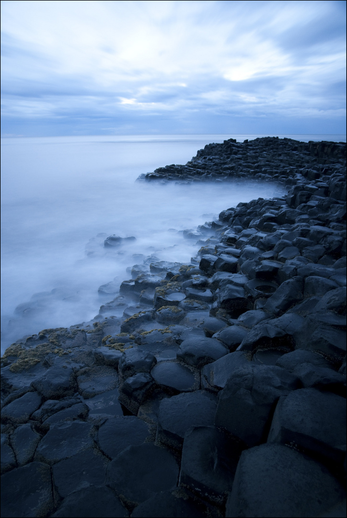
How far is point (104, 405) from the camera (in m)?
2.213
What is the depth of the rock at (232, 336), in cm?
262.3
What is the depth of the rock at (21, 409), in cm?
215.6
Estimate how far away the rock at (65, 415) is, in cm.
208.2
